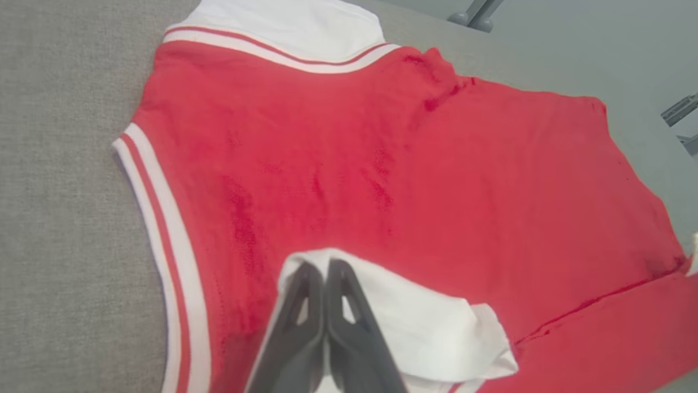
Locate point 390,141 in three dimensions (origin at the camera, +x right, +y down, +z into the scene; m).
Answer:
(0.025, -0.032, 0.244)

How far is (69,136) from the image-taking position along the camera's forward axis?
0.551ft

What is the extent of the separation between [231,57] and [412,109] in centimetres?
11.5

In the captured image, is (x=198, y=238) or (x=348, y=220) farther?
(x=348, y=220)

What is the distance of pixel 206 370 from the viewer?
140 millimetres

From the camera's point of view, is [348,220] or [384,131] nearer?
[348,220]

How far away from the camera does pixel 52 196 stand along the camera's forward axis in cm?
15.1

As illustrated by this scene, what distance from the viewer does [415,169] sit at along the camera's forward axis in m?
0.245

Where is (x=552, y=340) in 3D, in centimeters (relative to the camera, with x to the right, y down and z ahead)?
(11.3, 8.0, 21.8)

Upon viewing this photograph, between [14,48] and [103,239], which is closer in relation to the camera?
[103,239]

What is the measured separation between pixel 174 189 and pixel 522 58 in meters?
0.412

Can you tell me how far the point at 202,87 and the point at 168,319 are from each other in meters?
0.118

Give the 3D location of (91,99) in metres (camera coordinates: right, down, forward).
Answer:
(-0.118, -0.045, 0.183)

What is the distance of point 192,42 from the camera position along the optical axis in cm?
21.4

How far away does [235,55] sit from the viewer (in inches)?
8.89

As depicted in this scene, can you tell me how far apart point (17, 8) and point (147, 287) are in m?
0.159

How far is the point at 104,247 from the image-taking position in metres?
0.149

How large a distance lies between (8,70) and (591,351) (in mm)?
332

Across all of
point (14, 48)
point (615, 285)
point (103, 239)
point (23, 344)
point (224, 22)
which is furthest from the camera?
point (615, 285)

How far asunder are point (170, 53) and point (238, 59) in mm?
36

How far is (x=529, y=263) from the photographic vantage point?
0.822 feet

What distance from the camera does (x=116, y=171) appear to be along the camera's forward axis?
16.9cm

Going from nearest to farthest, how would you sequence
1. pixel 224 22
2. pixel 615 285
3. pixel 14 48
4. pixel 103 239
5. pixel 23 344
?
1. pixel 23 344
2. pixel 103 239
3. pixel 14 48
4. pixel 224 22
5. pixel 615 285
